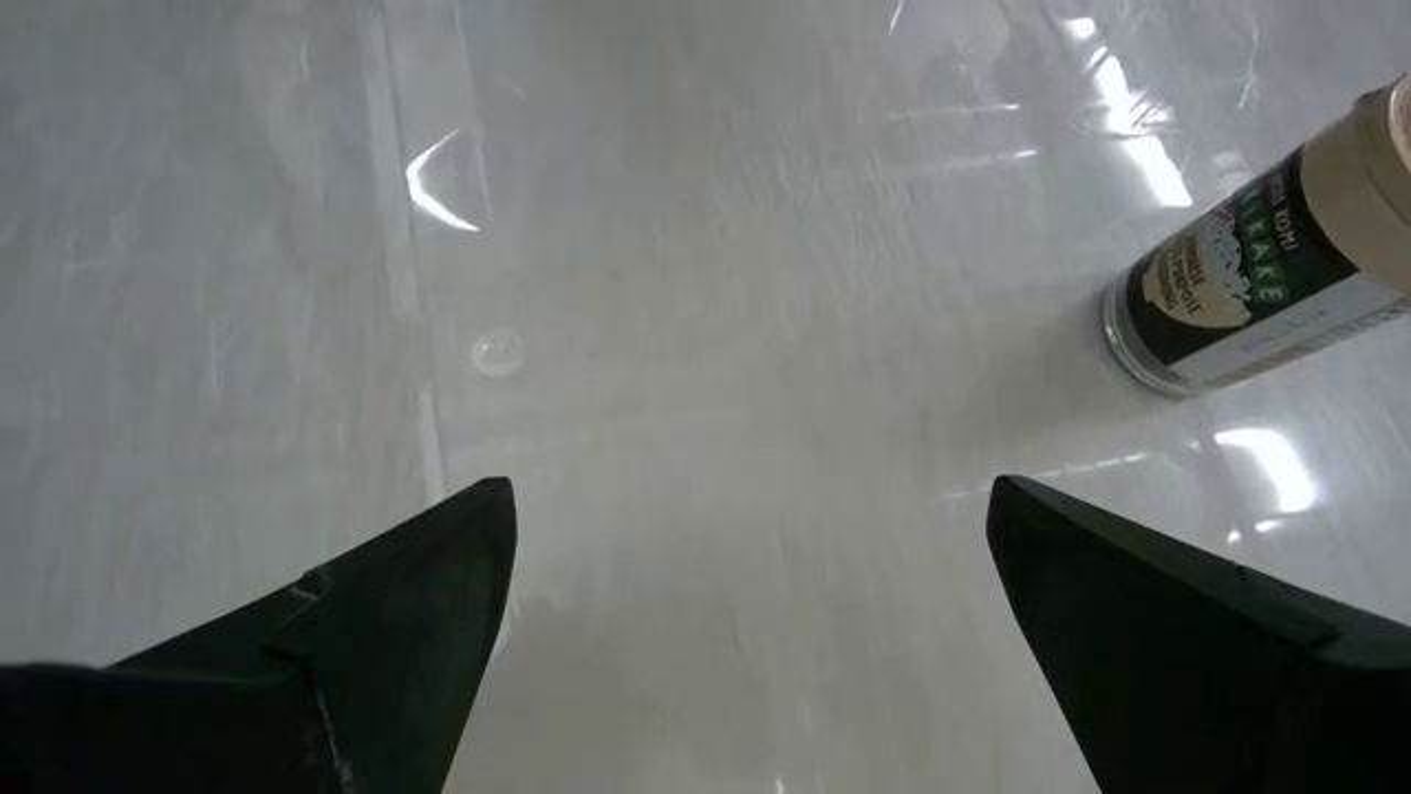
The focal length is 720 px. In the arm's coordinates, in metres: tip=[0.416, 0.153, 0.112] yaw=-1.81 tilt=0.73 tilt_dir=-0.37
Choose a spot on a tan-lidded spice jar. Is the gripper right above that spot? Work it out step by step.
Tan-lidded spice jar: at (1257, 243)
Where the gripper would land: (688, 595)
Gap right in the picture ~ 0.160 m
Gap up in the picture ~ 0.095 m
Picture right, in the arm's axes = (cos(yaw), sin(yaw)) = (cos(-1.81), sin(-1.81)) = (-0.237, -0.972)
Picture up, in the arm's axes = (-sin(yaw), cos(yaw)) = (0.972, -0.237)
Move = gap right * picture right + gap up * picture up = 0.160 * (-0.237, -0.972) + 0.095 * (0.972, -0.237) = (0.054, -0.178) m
Target = tip + move = (0.416, 0.153) + (0.054, -0.178) = (0.470, -0.025) m
Distance to move = sqrt(0.054**2 + (-0.178)**2) = 0.186 m
Lined up (within 0.02 m)? 0.186 >= 0.02, so no
